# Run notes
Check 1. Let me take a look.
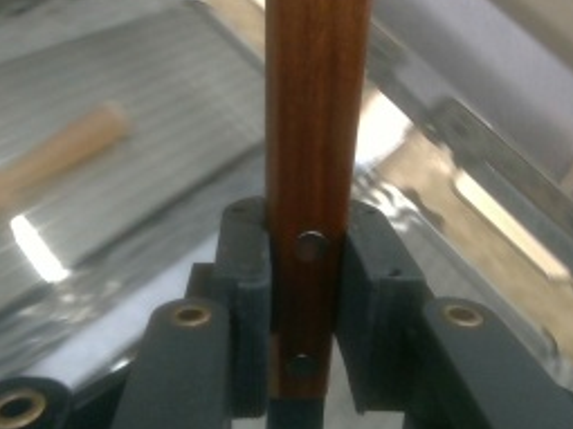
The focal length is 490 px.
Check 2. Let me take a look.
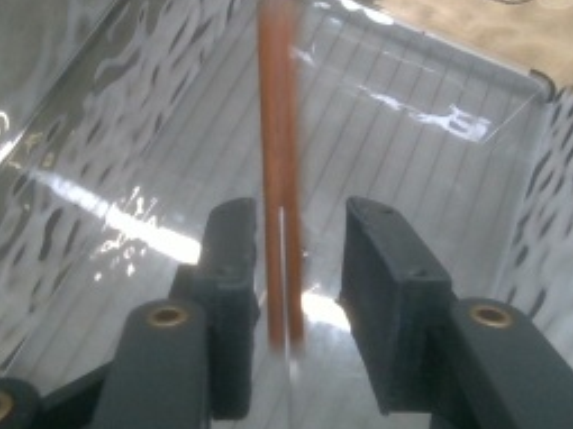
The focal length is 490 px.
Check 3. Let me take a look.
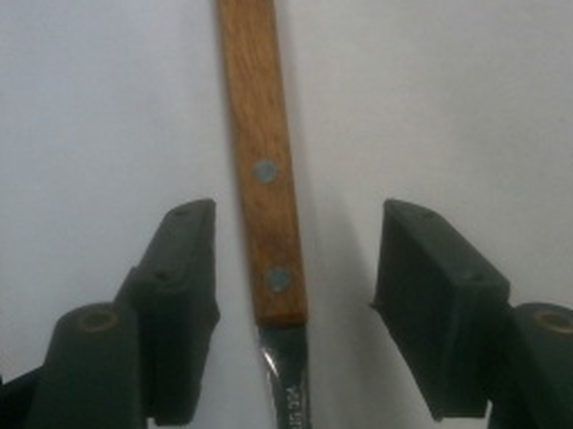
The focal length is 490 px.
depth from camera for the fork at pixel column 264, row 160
Approximately 0.124 m

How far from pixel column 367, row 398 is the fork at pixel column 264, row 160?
Approximately 0.065 m

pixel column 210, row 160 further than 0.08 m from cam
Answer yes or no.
Yes

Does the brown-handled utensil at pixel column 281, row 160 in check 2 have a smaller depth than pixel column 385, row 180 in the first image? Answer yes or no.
Yes

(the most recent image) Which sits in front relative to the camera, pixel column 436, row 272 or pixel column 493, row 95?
Pixel column 436, row 272

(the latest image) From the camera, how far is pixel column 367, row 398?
Approximately 0.124 m

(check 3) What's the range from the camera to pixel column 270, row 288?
Approximately 0.118 m

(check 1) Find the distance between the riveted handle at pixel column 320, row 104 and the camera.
Approximately 0.072 m

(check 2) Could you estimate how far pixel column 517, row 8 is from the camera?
Approximately 0.206 m

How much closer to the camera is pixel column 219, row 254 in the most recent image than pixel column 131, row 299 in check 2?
0.048 m

